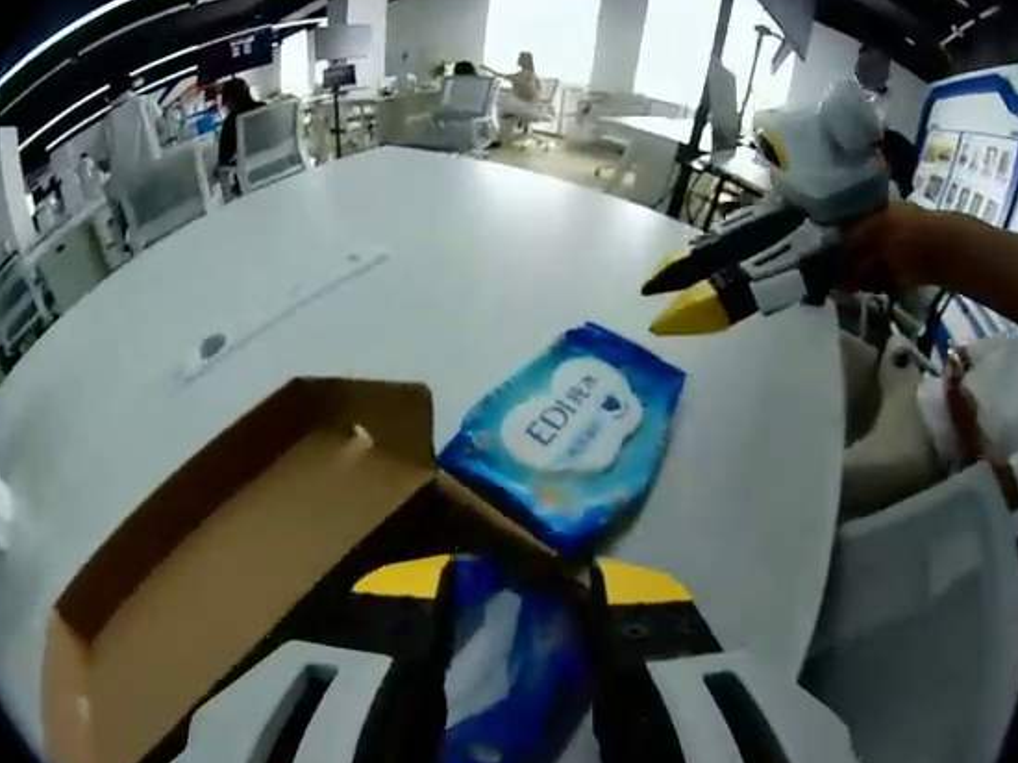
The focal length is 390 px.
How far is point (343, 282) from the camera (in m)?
0.419
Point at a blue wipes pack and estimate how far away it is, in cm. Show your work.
Pixel: (563, 430)
Endpoints: (507, 379), (652, 484)
Size in pixels = sqrt((652 - 507)^2 + (484 - 379)^2) = 179 px
Real size ≈ 12.3 cm
Distance = focal length * real size / size in pixels = 390 * 12.3 / 179 = 26.8 cm
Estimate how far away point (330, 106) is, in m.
2.681
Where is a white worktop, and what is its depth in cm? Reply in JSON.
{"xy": [467, 284], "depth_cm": 42.7}
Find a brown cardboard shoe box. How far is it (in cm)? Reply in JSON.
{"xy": [226, 545], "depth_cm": 16.3}
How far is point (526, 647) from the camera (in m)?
0.140
